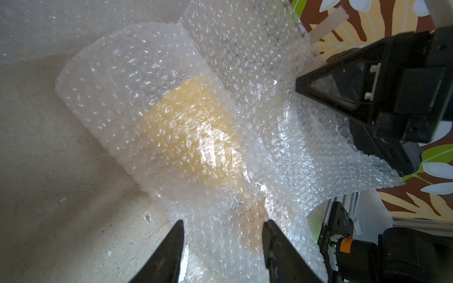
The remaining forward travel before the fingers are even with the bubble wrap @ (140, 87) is 5.0 cm.
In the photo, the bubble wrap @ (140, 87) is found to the left of the gripper.
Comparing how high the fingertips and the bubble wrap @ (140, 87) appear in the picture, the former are lower.
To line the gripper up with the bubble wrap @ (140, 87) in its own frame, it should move 5.8 cm left and 6.9 cm up.
